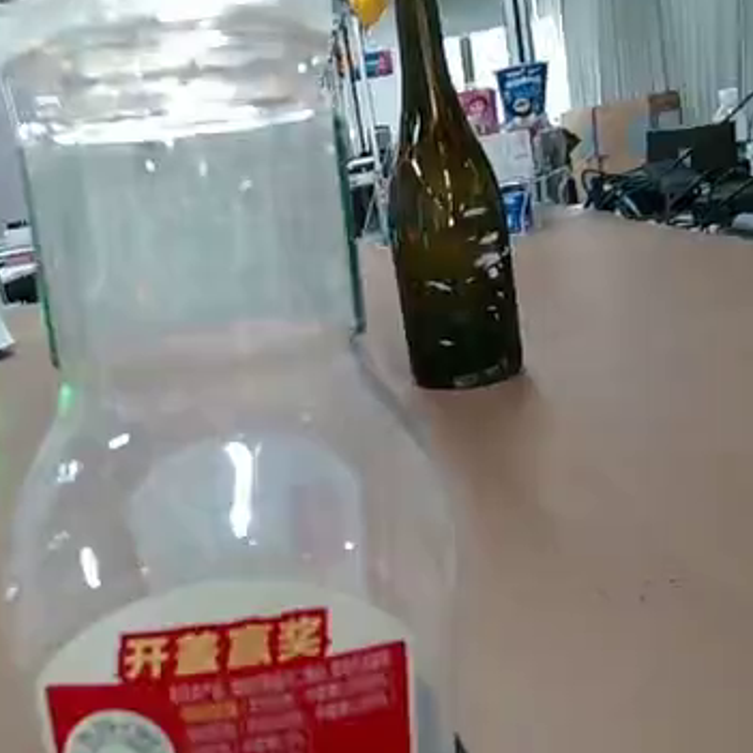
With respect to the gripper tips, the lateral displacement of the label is 0.2 centimeters left.
